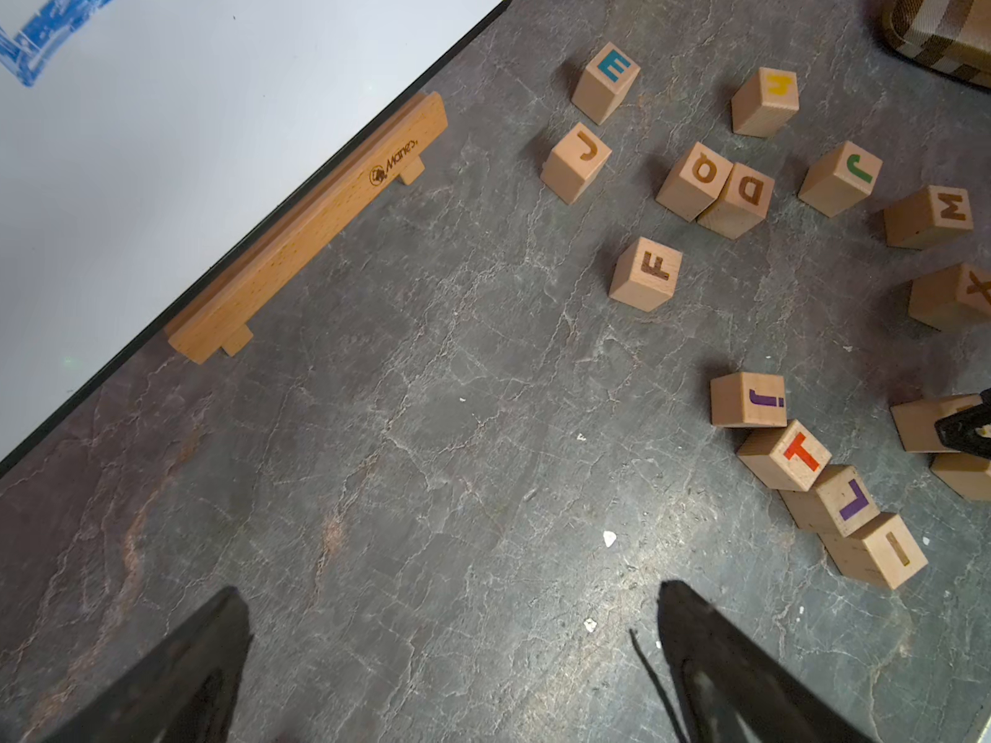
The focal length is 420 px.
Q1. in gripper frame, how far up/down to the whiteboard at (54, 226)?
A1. 6.1 cm up

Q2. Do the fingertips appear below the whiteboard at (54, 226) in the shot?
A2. yes

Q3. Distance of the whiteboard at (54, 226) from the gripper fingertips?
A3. about 19.8 cm

